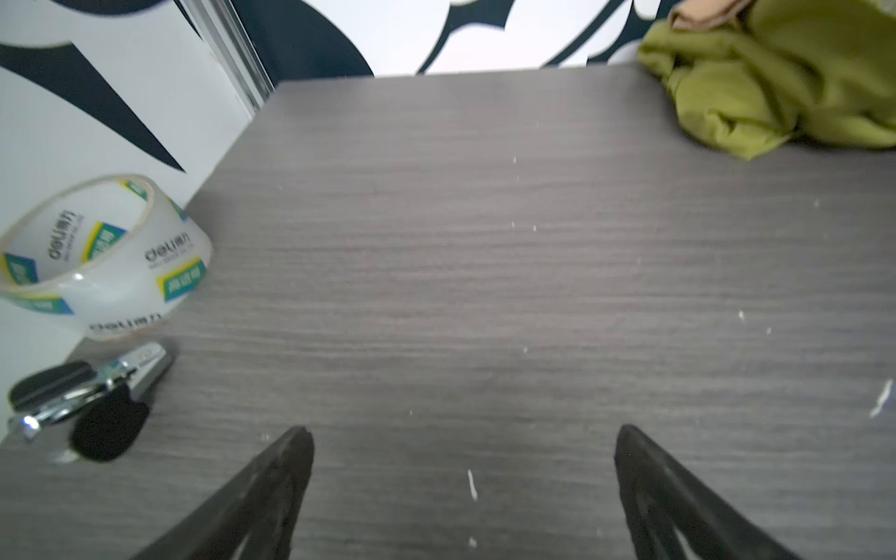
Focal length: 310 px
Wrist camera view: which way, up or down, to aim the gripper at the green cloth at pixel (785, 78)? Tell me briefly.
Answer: Up, in its own frame.
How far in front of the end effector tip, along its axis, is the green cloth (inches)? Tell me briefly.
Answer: Something like 6.8 inches.
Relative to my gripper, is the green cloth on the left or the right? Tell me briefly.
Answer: Right, that's it.
